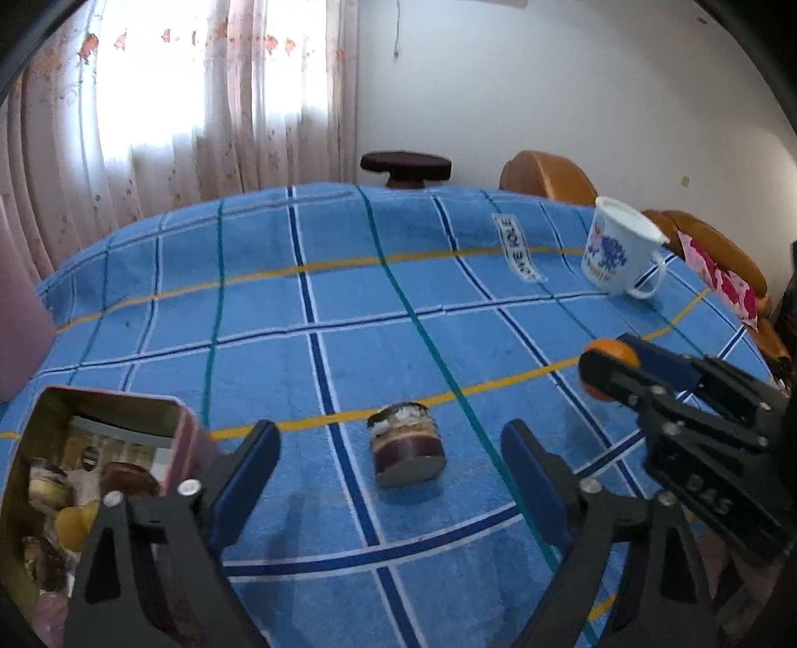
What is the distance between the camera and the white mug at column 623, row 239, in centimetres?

24.3cm.

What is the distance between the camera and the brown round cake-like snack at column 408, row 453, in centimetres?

12.2cm.

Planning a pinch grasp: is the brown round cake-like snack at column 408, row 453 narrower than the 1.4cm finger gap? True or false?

False.

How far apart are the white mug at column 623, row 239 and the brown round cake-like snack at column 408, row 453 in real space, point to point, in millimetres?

315mm.

